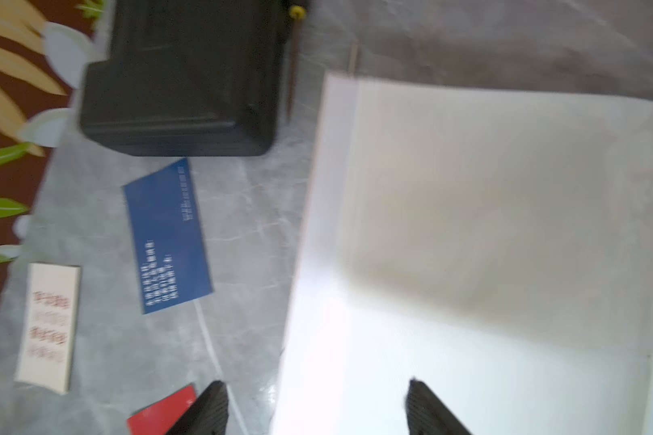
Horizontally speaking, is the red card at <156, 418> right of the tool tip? No.
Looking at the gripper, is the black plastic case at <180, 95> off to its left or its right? Left, no doubt.
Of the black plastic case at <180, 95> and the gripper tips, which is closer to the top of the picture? The black plastic case at <180, 95> is closer to the top edge than the gripper tips.
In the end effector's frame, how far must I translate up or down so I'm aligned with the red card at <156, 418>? The gripper's vertical error to the red card at <156, 418>, expressed in its own frame, is 19.7 cm down.
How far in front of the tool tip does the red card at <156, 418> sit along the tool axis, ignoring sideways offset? I'd say 11.5 cm.
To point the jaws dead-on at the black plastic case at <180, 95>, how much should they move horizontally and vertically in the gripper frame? Move the gripper 11.4 cm to the left and 8.9 cm up.
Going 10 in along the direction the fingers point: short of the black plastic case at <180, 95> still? No.
